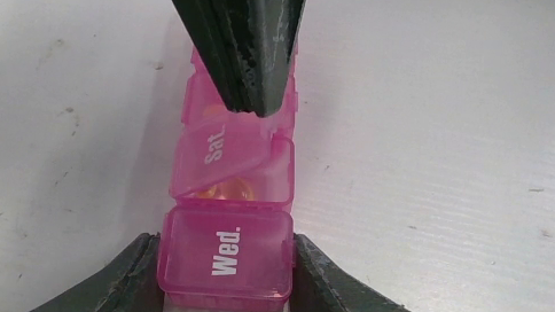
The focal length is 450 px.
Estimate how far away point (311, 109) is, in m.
0.186
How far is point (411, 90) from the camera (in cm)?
19.1
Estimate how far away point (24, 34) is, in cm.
21.1
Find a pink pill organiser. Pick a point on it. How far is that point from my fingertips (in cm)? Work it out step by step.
Where the fingertips would meet: pixel (227, 246), depth ≈ 14.9 cm
Pink pill organiser: pixel (225, 258), depth ≈ 13.0 cm
Ahead = object depth − fingertip depth = 13.0 − 14.9 = -1.9 cm
Right of the fingertips ≈ -0.1 cm
Down from the fingertips ≈ 0.1 cm
Straight-line distance = √(ahead² + right² + down²) = √((-1.9)² + (-0.1)² + 0.1²) = 1.9 cm
